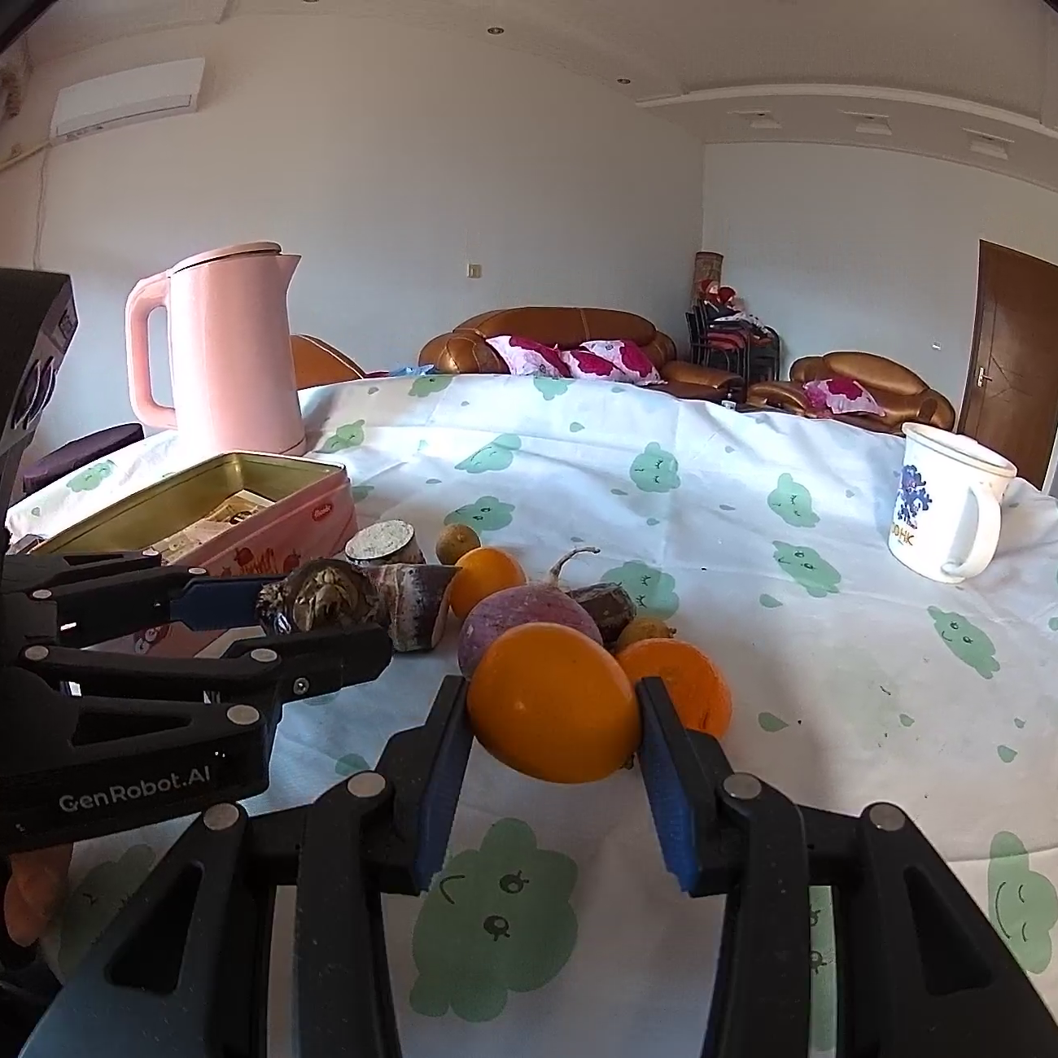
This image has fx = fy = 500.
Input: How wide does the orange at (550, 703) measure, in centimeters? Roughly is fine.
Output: Roughly 4 cm.
